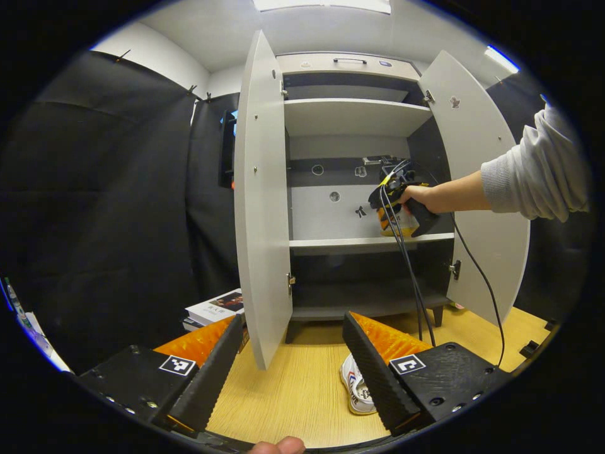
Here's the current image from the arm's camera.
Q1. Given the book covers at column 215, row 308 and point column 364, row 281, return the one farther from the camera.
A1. point column 364, row 281

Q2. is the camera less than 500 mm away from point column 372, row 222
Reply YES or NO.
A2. NO.

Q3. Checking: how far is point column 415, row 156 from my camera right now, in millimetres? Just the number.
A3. 608

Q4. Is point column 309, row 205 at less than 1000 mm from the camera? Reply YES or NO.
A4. YES.

